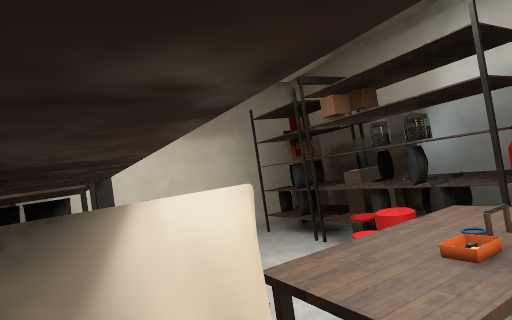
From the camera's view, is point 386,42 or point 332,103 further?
point 386,42

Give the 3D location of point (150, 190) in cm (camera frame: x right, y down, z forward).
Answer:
(-210.4, 60.8, 629.5)

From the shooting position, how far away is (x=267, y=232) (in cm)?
644.5

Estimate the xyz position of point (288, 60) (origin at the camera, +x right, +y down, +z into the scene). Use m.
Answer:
(0.009, -0.028, 0.089)

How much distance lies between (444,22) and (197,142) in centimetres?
493.6

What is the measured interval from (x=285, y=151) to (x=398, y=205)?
10.044ft

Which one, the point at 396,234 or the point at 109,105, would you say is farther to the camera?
the point at 396,234

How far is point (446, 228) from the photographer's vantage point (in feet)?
6.271

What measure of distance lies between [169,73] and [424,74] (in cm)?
592.8

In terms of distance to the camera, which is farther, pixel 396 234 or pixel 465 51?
pixel 465 51

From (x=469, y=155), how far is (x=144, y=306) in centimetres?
554.2

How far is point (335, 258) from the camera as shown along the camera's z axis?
1658 millimetres

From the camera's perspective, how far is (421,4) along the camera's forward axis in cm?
488.5

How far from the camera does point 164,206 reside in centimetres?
27.9

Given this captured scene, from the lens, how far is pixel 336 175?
23.403ft

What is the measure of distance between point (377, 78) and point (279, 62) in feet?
15.993

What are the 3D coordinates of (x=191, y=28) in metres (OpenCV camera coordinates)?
(-0.013, -0.026, 0.061)

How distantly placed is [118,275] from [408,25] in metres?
6.169

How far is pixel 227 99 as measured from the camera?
4.89 inches

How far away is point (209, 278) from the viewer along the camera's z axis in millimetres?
250

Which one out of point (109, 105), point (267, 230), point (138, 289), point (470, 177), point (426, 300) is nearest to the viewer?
point (109, 105)

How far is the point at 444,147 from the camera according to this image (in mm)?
5002

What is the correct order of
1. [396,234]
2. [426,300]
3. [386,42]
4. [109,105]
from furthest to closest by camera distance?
[386,42]
[396,234]
[426,300]
[109,105]
